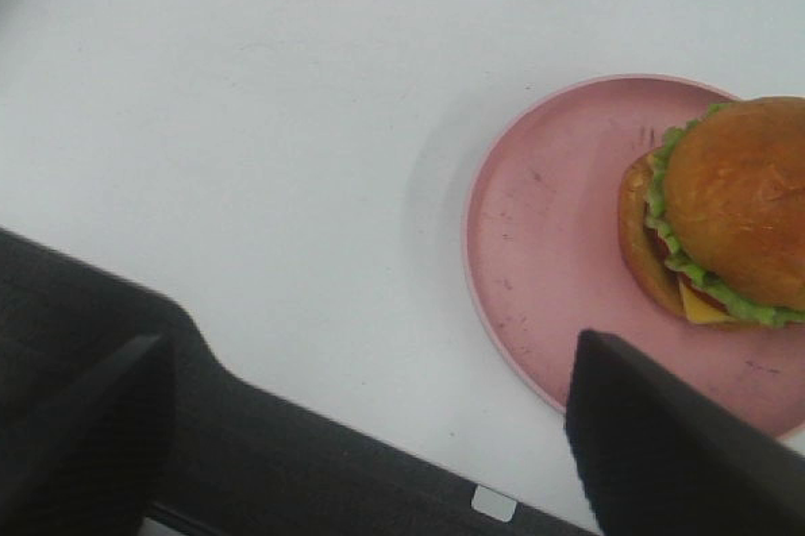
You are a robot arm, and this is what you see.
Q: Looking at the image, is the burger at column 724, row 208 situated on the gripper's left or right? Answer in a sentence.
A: To center on the burger at column 724, row 208, the arm must translate right.
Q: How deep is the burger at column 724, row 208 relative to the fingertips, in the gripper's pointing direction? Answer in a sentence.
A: The gripper's remaining advance to be level with the burger at column 724, row 208 is 0.176 metres.
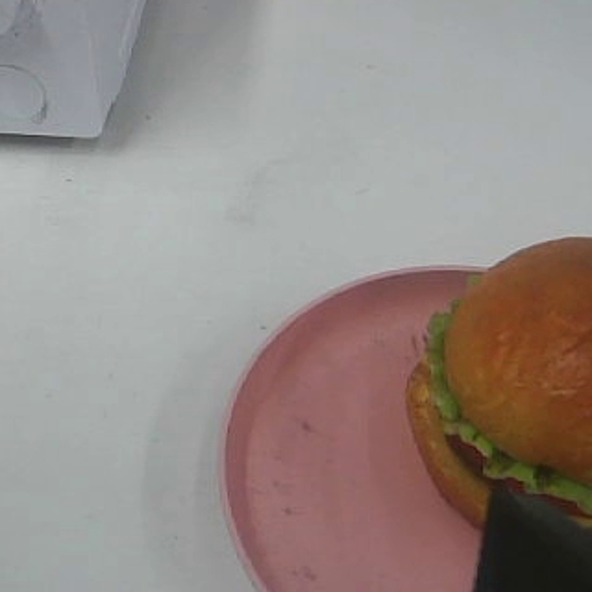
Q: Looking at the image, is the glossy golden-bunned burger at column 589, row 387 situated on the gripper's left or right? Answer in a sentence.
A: To center on the glossy golden-bunned burger at column 589, row 387, the arm must translate right.
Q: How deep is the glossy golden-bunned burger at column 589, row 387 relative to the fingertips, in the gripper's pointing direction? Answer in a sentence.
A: The gripper's remaining advance to be level with the glossy golden-bunned burger at column 589, row 387 is 0.183 metres.
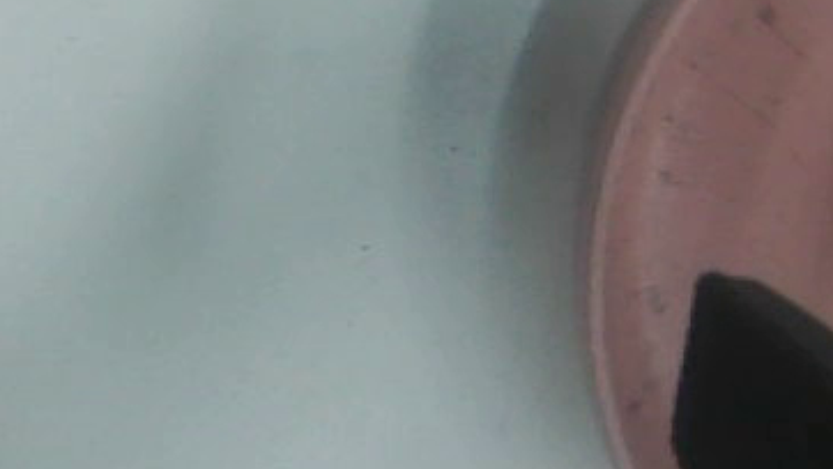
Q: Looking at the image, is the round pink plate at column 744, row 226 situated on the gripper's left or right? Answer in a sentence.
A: To center on the round pink plate at column 744, row 226, the arm must translate right.
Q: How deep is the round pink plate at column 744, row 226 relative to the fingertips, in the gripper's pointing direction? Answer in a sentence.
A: The gripper's remaining advance to be level with the round pink plate at column 744, row 226 is 0.127 metres.
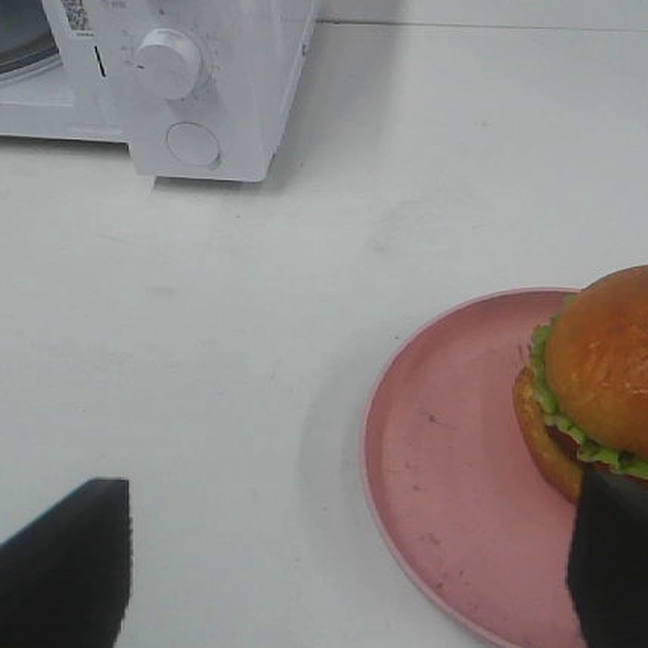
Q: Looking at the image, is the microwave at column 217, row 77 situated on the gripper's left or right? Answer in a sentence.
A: To center on the microwave at column 217, row 77, the arm must translate left.
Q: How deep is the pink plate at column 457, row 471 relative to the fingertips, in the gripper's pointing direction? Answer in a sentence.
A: The gripper's remaining advance to be level with the pink plate at column 457, row 471 is 0.236 metres.
